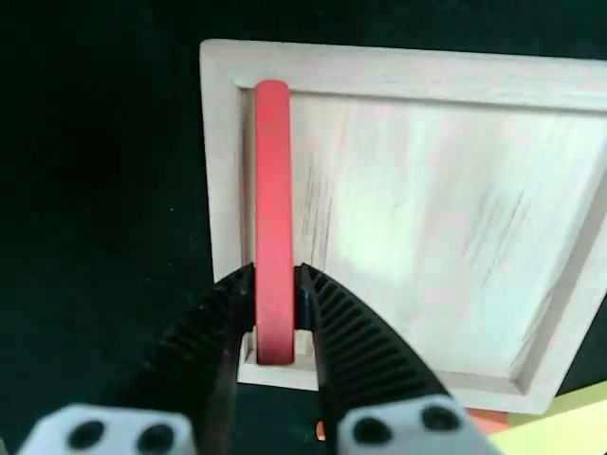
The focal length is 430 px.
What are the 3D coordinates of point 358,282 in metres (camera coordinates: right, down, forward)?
(0.021, 0.021, 0.148)

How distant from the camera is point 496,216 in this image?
136 mm

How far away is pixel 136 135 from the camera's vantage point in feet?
0.428

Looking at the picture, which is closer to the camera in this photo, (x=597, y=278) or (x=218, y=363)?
(x=218, y=363)

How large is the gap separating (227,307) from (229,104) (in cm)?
5.5

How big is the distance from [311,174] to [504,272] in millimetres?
74

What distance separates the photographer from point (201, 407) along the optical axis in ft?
0.267

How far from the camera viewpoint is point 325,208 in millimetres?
134

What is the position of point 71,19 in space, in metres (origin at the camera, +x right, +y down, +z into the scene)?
(-0.061, -0.054, 0.115)

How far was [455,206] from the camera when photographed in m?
0.134

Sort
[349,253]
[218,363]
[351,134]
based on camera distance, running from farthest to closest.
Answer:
1. [349,253]
2. [351,134]
3. [218,363]

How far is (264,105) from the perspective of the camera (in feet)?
0.377

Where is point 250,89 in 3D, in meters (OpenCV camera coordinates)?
(-0.013, -0.037, 0.121)

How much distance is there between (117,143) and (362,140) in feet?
0.244

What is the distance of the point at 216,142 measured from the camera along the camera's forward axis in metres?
0.125

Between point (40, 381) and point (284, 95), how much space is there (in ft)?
0.548

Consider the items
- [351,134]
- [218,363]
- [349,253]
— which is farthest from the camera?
[349,253]

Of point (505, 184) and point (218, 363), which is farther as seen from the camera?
point (505, 184)

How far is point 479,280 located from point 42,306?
16.2 centimetres

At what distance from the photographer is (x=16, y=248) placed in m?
0.154

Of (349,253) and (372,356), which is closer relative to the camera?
(372,356)

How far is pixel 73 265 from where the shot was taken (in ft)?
0.511

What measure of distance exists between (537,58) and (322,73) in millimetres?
56
